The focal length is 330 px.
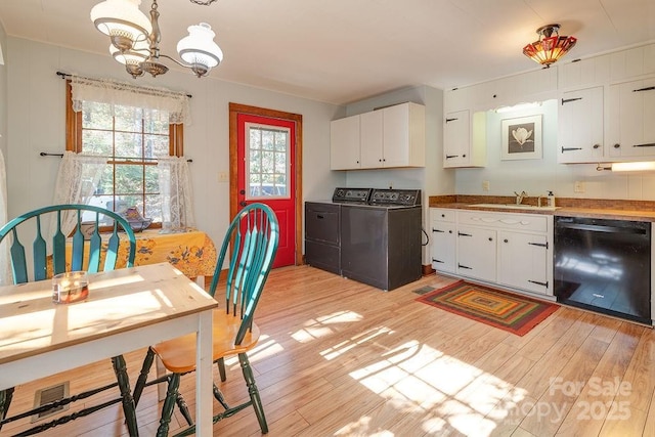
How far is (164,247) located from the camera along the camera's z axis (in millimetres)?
2953

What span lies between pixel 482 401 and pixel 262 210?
151 cm

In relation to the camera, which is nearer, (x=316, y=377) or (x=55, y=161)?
(x=316, y=377)

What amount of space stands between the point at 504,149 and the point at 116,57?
3.85 meters

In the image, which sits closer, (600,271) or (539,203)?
(600,271)

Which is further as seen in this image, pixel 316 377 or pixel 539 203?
pixel 539 203

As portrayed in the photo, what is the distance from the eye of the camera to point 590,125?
302 centimetres

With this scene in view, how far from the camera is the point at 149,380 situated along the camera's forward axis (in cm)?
195

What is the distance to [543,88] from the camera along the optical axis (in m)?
3.31

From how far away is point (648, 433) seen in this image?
4.93ft

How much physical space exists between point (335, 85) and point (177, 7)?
6.82ft

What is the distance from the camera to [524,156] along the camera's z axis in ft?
12.2

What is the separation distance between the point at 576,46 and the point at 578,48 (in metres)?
0.06

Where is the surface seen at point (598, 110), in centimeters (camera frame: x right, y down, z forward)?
(241, -97, 296)

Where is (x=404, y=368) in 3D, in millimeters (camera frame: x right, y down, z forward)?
(476, 928, 2051)

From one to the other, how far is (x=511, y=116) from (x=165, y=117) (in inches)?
149

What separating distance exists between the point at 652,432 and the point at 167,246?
10.9 feet

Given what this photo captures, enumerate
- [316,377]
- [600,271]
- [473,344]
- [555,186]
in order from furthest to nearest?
[555,186]
[600,271]
[473,344]
[316,377]

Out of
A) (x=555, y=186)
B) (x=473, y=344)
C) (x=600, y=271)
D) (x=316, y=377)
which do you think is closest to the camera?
(x=316, y=377)

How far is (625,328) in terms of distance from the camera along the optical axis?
2594mm

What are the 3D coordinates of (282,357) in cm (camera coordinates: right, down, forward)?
(-29, 92, 220)

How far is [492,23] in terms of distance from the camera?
8.09 feet

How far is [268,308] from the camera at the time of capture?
10.0 feet
